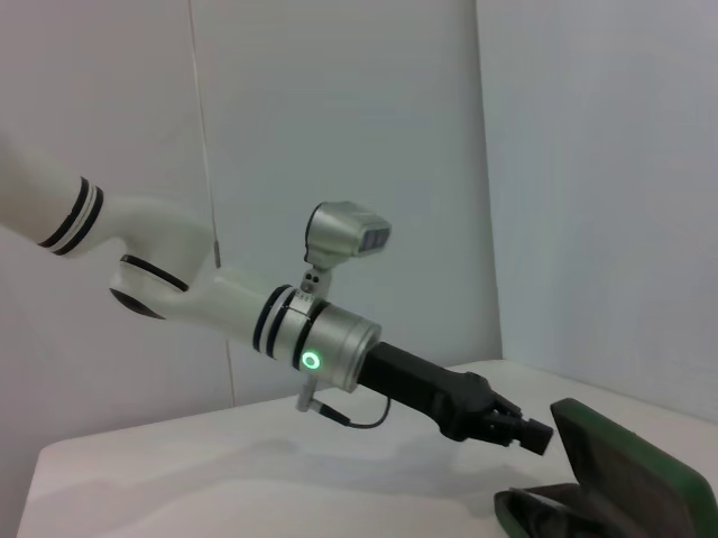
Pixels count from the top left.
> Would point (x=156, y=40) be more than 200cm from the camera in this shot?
Nope
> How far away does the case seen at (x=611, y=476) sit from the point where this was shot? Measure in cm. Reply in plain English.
41.3cm.
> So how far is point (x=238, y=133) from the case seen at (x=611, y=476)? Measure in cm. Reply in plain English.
That's roughly 56.6cm.
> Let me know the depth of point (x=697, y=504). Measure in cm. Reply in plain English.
Looks like 34.6cm.
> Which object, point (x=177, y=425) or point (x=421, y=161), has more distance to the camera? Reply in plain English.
The farther one is point (x=421, y=161).
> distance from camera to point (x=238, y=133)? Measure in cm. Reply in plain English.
80.0cm, roughly.
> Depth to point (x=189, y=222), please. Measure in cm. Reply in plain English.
Looks like 52.3cm.
